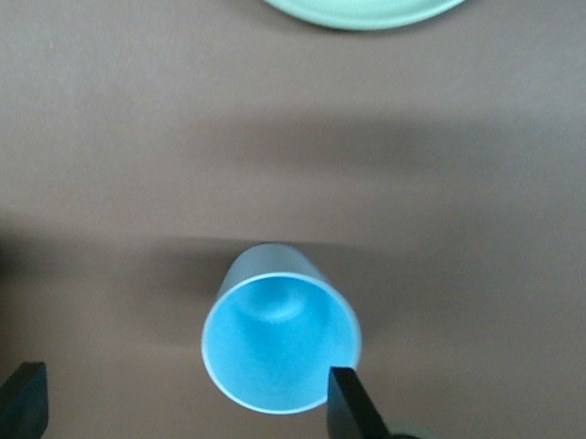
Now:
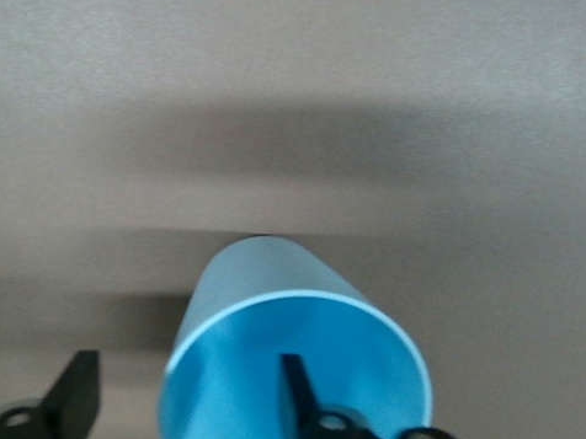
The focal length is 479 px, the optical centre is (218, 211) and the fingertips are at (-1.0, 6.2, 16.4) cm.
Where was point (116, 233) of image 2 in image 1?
[173, 239]
